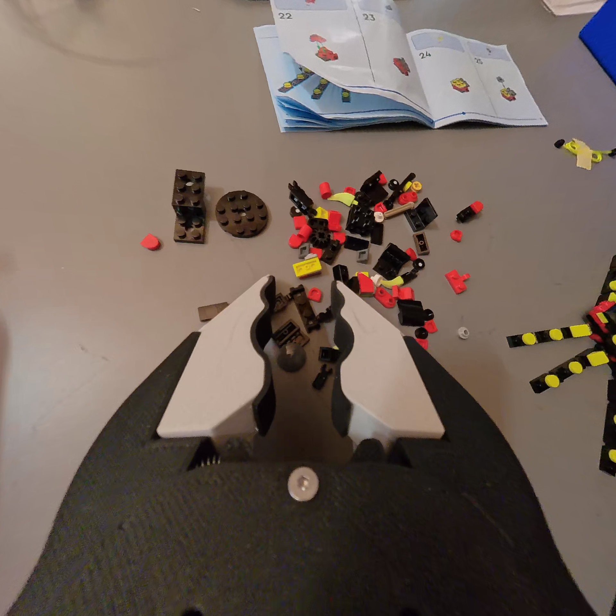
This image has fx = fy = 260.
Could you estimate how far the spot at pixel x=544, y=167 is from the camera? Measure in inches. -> 9.3 in
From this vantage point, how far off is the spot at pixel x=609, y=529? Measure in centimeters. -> 16.0 cm
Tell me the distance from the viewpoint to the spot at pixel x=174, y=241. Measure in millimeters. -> 152 mm
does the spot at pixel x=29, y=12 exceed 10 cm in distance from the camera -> yes
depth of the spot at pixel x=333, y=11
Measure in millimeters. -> 193 mm
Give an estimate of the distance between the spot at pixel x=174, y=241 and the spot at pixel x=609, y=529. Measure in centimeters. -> 31.9 cm
